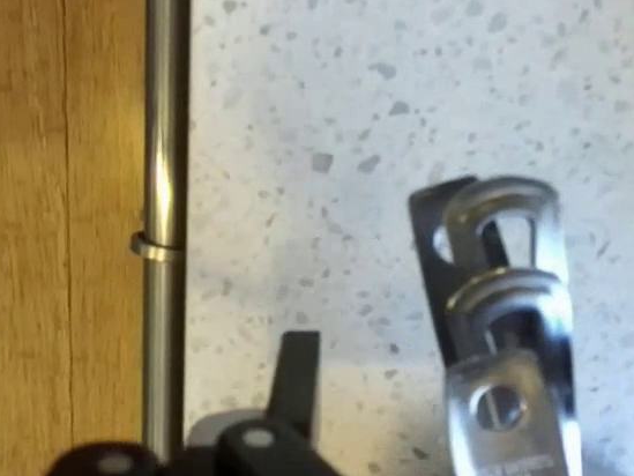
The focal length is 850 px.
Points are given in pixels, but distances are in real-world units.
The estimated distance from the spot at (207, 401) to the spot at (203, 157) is two inches.
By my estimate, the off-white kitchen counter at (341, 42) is seven inches from the camera.
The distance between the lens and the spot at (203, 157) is seven inches.
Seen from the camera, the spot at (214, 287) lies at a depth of eight inches.
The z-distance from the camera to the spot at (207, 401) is eight inches.
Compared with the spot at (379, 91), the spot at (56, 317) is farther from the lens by thirty-nine inches.
